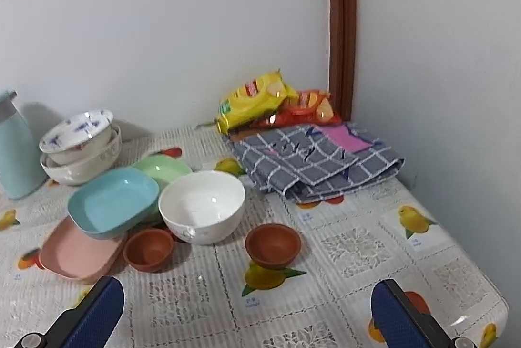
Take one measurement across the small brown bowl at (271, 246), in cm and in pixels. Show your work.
Real size ≈ 7.2 cm
Opposite edges: (245, 246), (301, 246)
Apparent size = 301 - 245 = 56 px
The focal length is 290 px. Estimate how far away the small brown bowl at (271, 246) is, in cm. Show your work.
Depth = focal length × real size / apparent size = 290 × 7.2 / 56 = 37.3 cm
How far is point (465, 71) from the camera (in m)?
0.373
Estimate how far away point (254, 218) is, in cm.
44.7
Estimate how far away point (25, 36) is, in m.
0.455
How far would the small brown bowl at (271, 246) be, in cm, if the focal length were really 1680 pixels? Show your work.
Depth = focal length × real size / apparent size = 1680 × 7.2 / 56 = 216.0 cm
